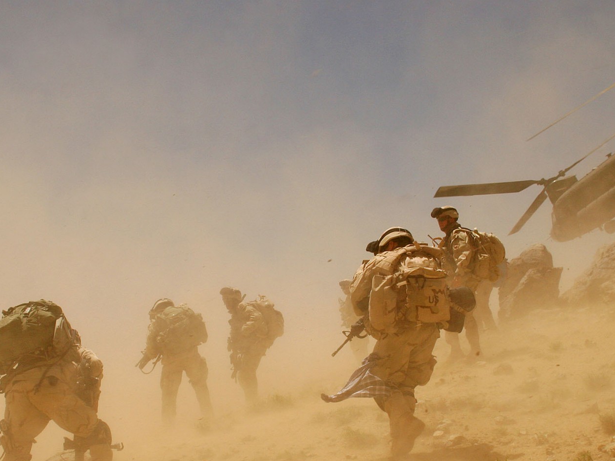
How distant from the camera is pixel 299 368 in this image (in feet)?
76.0

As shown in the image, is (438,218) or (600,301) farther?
(600,301)

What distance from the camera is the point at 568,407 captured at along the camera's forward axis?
5358 mm

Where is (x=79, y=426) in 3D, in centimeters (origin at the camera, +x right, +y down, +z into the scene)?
(-267, 231, 507)

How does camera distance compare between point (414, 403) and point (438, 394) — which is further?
point (438, 394)

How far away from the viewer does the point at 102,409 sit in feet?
67.4

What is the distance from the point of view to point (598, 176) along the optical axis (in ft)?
36.0

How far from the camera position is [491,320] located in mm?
11541

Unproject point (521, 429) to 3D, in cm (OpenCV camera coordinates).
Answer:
(244, 228, 496)

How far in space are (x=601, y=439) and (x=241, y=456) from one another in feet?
14.8

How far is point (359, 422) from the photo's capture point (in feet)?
21.8

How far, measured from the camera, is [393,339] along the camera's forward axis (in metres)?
4.88

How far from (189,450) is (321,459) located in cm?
282

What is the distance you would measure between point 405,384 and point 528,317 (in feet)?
29.4

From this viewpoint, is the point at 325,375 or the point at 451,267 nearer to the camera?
the point at 451,267

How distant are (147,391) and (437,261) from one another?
993 inches

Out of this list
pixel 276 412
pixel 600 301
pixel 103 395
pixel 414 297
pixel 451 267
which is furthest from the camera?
pixel 103 395

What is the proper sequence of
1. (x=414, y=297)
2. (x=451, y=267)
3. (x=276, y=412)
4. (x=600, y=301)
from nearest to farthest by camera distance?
1. (x=414, y=297)
2. (x=451, y=267)
3. (x=276, y=412)
4. (x=600, y=301)

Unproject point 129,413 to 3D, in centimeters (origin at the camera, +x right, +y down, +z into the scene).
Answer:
(-704, 726, 1713)

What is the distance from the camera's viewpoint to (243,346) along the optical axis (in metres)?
11.6

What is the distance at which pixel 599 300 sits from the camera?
11401 mm

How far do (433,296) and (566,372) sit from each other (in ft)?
12.1

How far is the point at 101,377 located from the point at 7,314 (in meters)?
1.34
